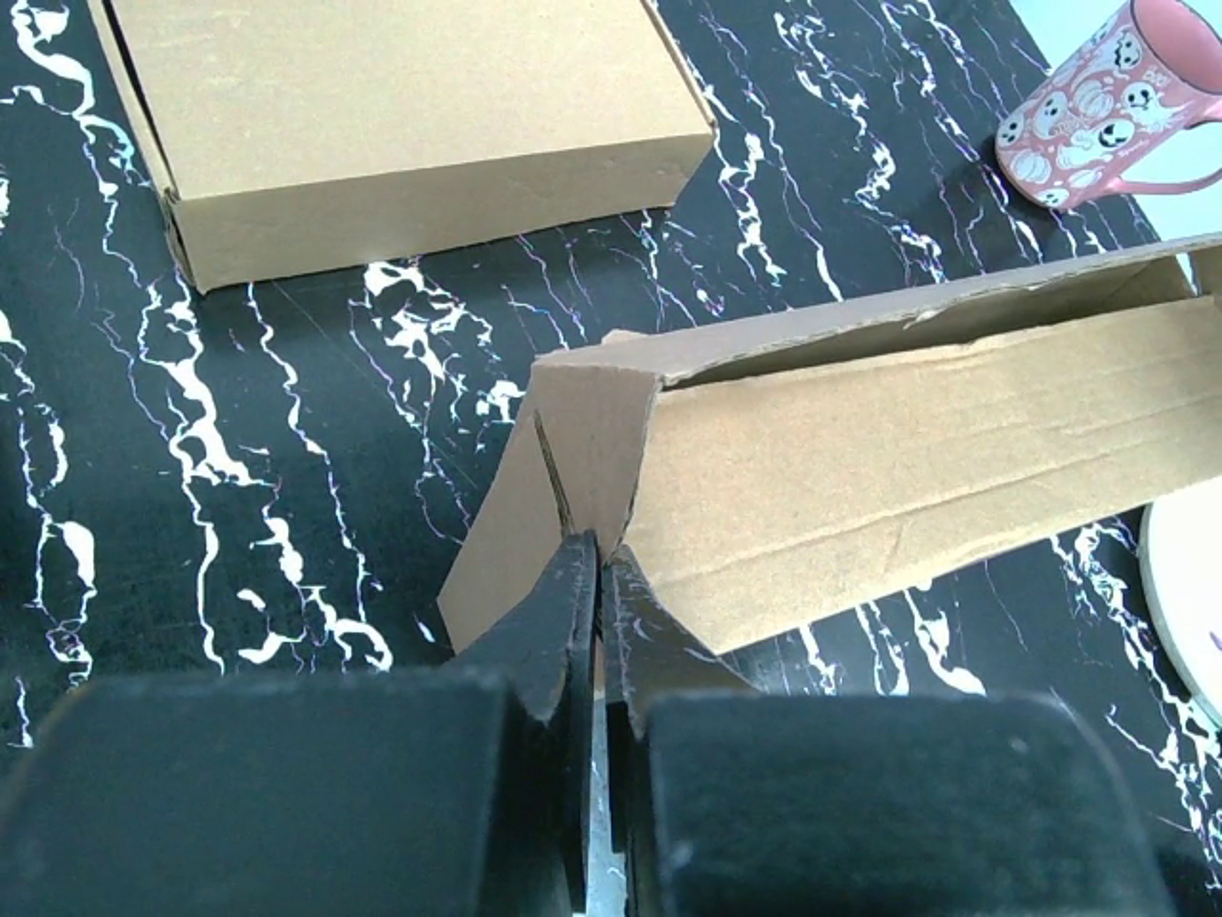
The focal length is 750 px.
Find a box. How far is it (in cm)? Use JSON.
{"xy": [316, 134], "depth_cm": 30.6}
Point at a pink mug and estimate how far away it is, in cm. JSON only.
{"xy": [1142, 81], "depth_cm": 46.3}
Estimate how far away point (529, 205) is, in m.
0.38
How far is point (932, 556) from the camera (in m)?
0.19
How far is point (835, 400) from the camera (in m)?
0.20
